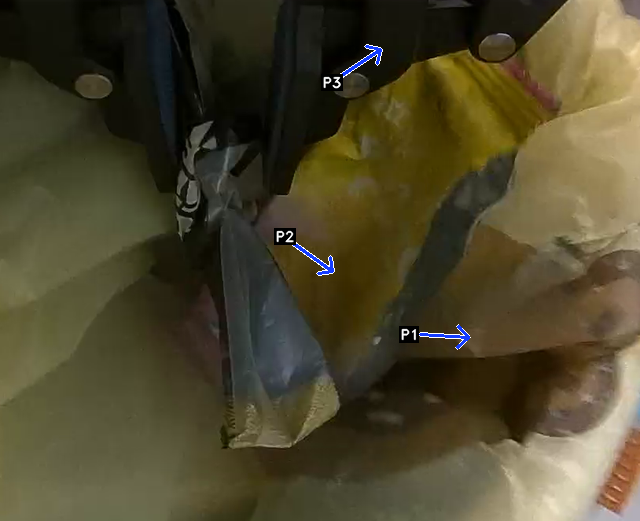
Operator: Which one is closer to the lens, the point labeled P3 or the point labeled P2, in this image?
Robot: Of the point labeled P3 and the point labeled P2, the shallower in depth is the point labeled P3.
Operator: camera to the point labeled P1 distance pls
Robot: The camera's distance to the point labeled P1 comes out to 12.3 cm.
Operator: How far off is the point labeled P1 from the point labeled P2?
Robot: Measured in 3D, the distance from the point labeled P2 to the point labeled P1 is 4.2 cm.
